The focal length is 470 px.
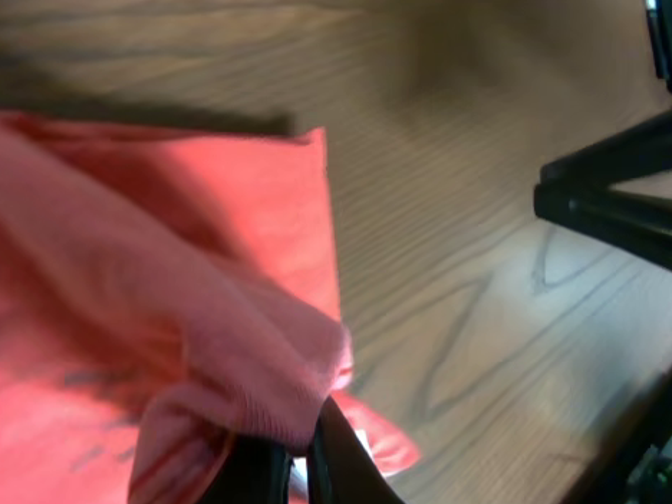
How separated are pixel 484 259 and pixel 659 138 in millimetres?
155

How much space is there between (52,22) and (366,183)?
0.541 feet

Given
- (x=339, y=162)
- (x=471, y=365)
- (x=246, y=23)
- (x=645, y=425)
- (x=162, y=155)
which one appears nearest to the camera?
(x=162, y=155)

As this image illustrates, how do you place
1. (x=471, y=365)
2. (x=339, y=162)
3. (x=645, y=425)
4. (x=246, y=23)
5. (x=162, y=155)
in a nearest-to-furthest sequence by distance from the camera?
(x=162, y=155), (x=246, y=23), (x=339, y=162), (x=471, y=365), (x=645, y=425)

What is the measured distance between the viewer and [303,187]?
232mm

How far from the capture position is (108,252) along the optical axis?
164mm

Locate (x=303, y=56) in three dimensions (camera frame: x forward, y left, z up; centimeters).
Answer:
(24.1, 1.7, 10.1)

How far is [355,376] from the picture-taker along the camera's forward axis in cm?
25.7

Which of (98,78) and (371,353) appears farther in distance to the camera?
(371,353)

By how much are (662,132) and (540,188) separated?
0.145 ft

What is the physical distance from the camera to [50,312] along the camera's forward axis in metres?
0.17

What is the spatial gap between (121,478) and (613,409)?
38.8 centimetres

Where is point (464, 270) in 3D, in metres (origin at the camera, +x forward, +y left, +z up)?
(0.306, -0.081, -0.012)

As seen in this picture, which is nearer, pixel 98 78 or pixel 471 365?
pixel 98 78

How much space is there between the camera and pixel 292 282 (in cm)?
22.4

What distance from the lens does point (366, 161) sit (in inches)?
10.35

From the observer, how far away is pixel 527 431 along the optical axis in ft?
1.12

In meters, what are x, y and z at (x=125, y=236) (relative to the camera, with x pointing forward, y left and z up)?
(0.166, 0.078, 0.006)

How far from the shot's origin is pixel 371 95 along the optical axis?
265mm

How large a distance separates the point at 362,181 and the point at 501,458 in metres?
0.21

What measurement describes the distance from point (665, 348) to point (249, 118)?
0.44 meters

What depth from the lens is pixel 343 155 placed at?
0.834 ft

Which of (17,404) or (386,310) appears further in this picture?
(386,310)
